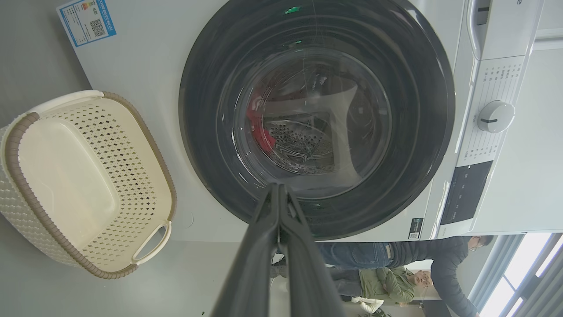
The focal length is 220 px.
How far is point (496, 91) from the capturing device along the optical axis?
1.044ft

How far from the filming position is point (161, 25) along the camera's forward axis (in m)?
0.341

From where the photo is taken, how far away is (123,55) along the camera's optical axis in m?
0.366

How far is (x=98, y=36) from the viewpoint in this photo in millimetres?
355

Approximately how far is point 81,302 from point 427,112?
721 millimetres

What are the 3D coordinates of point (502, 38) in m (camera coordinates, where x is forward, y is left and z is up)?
(0.286, -0.324, 0.196)

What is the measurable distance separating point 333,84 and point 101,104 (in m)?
0.405

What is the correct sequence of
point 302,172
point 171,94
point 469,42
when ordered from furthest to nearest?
1. point 302,172
2. point 171,94
3. point 469,42

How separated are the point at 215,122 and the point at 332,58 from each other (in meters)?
0.237

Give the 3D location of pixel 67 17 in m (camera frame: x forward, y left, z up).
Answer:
(0.344, 0.371, 0.271)

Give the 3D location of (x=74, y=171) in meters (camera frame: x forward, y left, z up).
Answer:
(0.413, 0.411, 0.000)

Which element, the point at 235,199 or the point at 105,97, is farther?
the point at 235,199

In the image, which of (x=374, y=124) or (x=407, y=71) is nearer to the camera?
(x=407, y=71)

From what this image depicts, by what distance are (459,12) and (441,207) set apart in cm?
34.5

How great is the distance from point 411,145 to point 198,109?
371 millimetres

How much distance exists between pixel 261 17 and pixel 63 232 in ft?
1.690

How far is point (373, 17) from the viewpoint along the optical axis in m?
0.297

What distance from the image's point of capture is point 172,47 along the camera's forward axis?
355 millimetres

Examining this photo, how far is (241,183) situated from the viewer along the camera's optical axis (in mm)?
450

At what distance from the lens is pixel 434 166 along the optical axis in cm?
35.4

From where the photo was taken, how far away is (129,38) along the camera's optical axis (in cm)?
35.3

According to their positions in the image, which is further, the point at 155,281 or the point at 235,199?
the point at 155,281

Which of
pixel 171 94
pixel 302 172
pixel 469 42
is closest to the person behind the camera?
pixel 469 42
